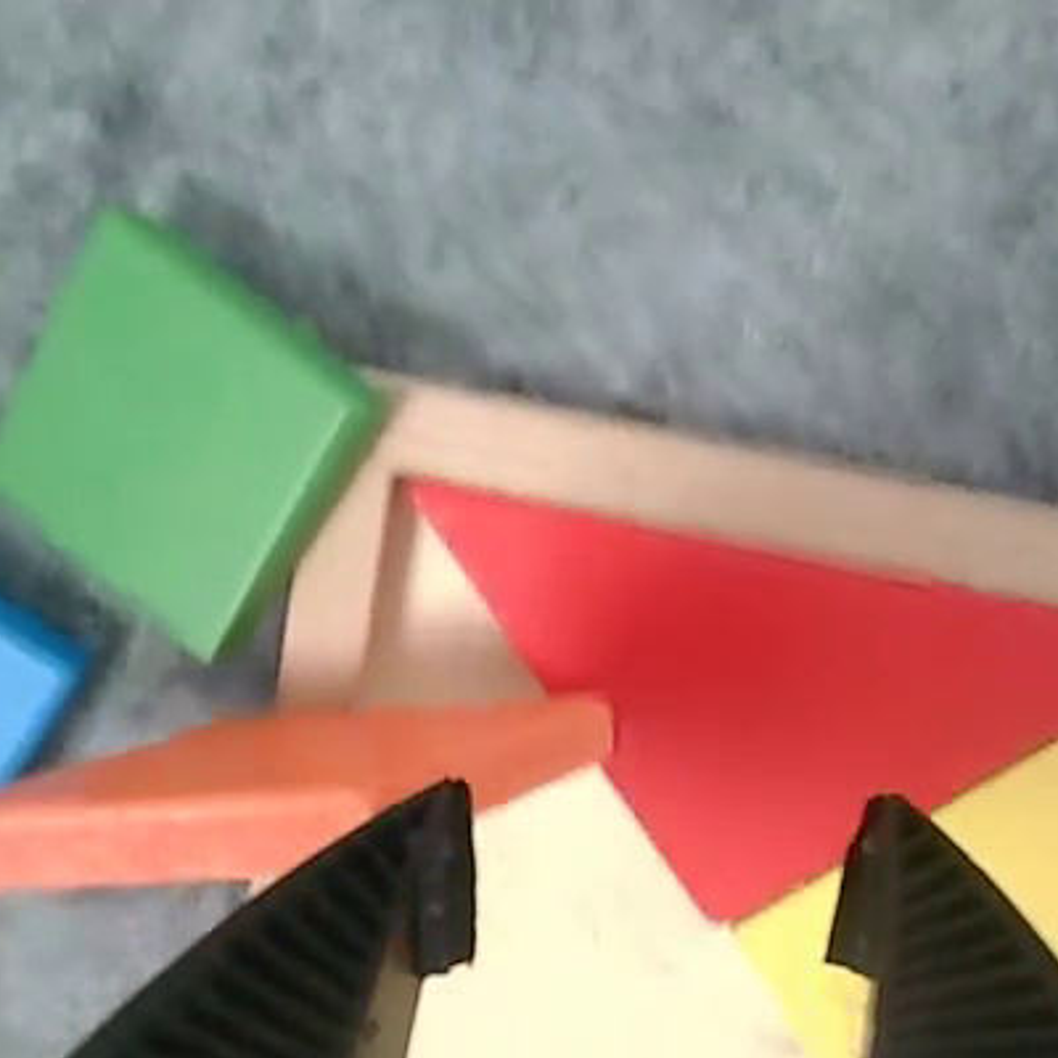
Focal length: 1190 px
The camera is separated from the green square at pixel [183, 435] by 13.3 centimetres.
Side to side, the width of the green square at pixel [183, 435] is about 3.6 centimetres.
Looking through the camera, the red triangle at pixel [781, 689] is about 14.6 centimetres away.
